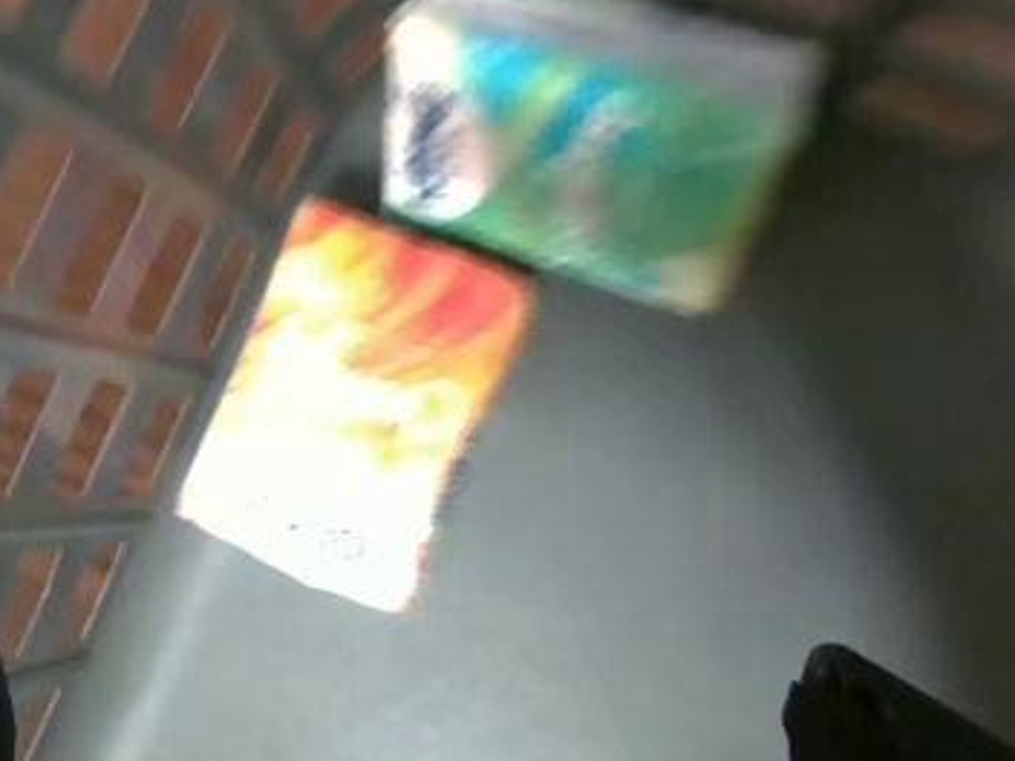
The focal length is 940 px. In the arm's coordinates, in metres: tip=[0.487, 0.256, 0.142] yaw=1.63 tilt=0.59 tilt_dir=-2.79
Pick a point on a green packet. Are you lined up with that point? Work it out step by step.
Green packet: at (592, 110)
Going straight down, the gripper lands at: (482, 574)
Offset right in the picture: about 0.024 m
Offset up in the picture: about 0.087 m
Picture right, in the arm's axes = (cos(yaw), sin(yaw)) = (cos(1.63), sin(1.63)) = (-0.059, 0.998)
Picture up, in the arm's axes = (-sin(yaw), cos(yaw)) = (-0.998, -0.059)
Move = offset right * picture right + offset up * picture up = 0.024 * (-0.059, 0.998) + 0.087 * (-0.998, -0.059) = (-0.088, 0.019) m
New position = tip + move = (0.487, 0.256) + (-0.088, 0.019) = (0.399, 0.275) m
Length of the move = sqrt((-0.088)^2 + 0.019^2) = 0.090 m
Lined up (within 0.02 m)? 0.090 >= 0.02, so no
